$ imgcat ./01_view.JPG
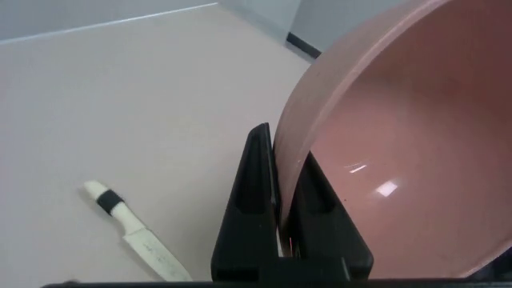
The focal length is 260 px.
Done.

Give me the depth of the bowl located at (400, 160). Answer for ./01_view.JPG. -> Maybe 15.2 centimeters.
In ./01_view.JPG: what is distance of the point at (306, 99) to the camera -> 8.5 centimeters.
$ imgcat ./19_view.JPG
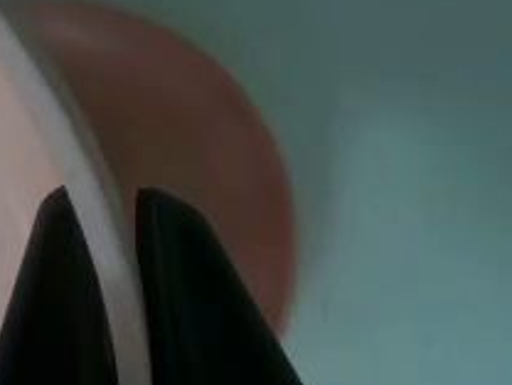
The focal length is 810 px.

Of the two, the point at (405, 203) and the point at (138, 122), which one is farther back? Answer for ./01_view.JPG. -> The point at (138, 122) is more distant.
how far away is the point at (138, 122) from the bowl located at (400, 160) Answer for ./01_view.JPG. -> They're about 39.2 centimeters apart.
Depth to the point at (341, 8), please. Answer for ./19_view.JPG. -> About 28.9 centimeters.
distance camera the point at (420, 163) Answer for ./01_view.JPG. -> Looks like 15.1 centimeters.
